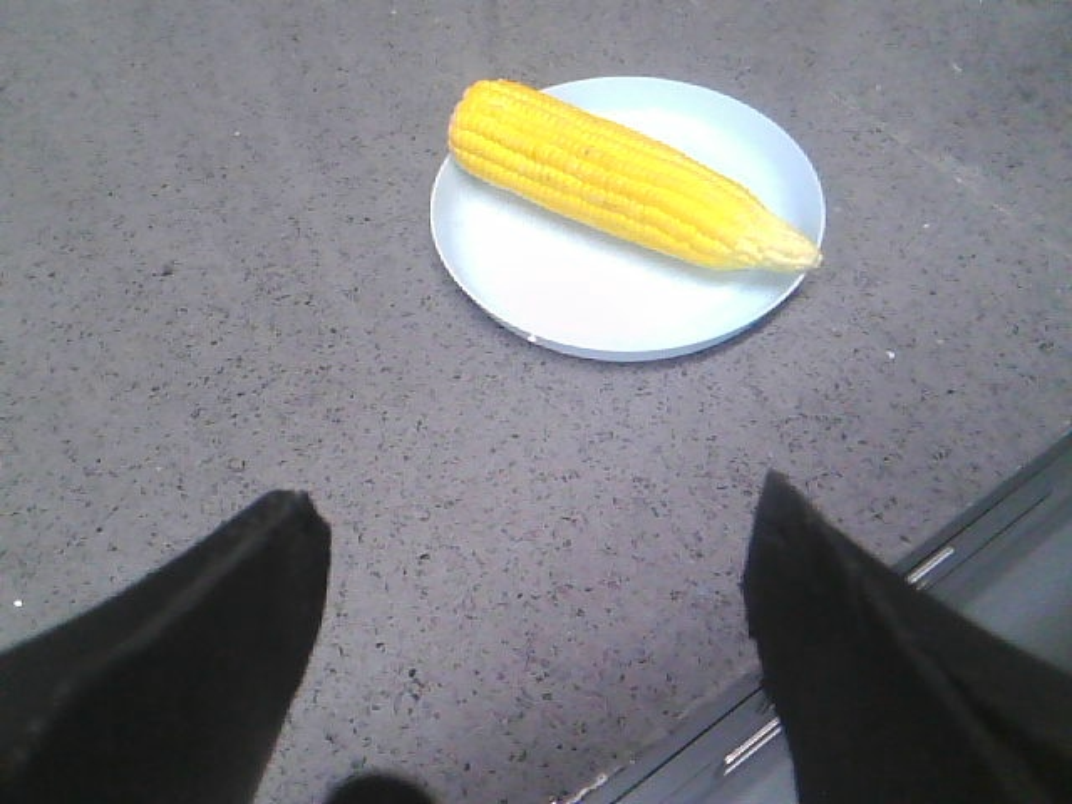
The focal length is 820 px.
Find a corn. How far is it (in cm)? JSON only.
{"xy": [620, 176], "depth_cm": 35.6}
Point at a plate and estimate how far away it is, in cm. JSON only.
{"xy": [570, 293], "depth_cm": 37.2}
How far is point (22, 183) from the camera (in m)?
0.45
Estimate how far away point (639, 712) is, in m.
0.27
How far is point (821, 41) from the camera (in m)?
0.48
